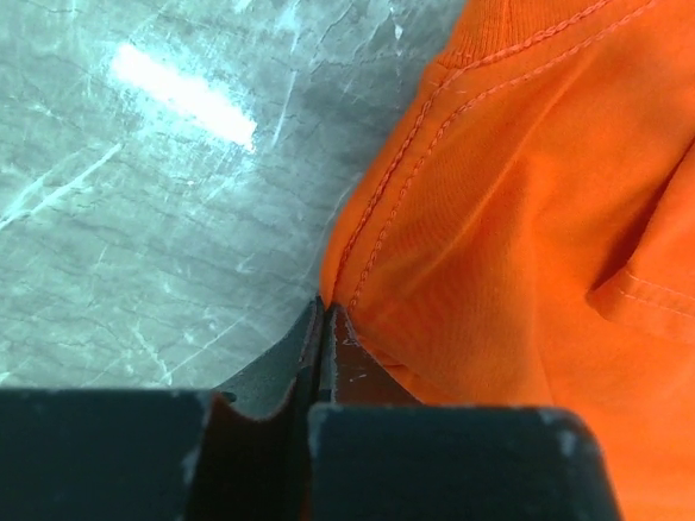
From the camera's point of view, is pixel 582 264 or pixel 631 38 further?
pixel 582 264

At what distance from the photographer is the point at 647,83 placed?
0.118 metres

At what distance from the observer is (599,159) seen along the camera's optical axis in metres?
0.127

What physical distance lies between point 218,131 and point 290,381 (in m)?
0.074

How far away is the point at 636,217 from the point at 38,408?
0.490 ft

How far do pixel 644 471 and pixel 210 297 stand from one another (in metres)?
0.187

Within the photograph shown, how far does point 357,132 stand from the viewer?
0.414ft

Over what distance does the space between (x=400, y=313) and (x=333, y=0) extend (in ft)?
0.291

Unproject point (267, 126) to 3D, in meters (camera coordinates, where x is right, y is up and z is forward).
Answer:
(-0.022, 0.036, 0.125)

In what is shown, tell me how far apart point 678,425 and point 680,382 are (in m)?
0.025

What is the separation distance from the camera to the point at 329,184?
0.437 ft

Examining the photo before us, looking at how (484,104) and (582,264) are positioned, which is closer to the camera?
(484,104)

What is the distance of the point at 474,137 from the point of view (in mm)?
122

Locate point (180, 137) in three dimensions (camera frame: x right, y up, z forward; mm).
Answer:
(-45, 33, 126)

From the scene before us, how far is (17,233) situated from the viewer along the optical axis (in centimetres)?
13.8

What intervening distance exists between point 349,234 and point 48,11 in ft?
0.306

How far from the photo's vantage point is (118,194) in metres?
0.133

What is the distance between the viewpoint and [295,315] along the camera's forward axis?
0.508 ft

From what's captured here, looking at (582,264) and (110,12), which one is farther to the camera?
(582,264)

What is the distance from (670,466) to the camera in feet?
0.623

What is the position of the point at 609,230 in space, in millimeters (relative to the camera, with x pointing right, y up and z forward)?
(78, 9, 137)
